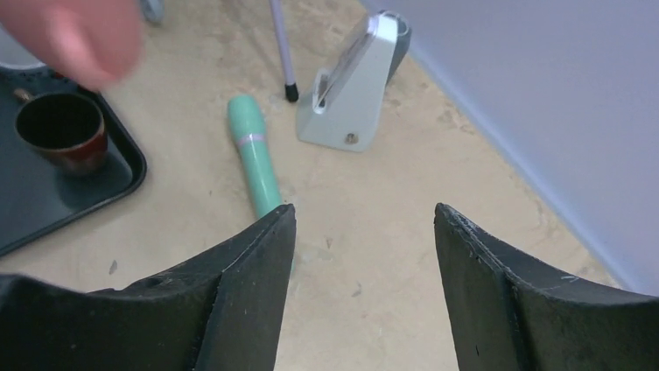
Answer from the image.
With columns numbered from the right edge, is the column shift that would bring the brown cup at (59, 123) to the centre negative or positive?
negative
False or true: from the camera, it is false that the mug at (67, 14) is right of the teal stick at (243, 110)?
true
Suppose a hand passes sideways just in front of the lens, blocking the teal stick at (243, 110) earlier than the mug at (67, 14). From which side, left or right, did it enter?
right
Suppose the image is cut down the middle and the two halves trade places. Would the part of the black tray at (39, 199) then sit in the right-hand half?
yes
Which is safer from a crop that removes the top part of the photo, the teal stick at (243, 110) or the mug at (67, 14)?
the teal stick
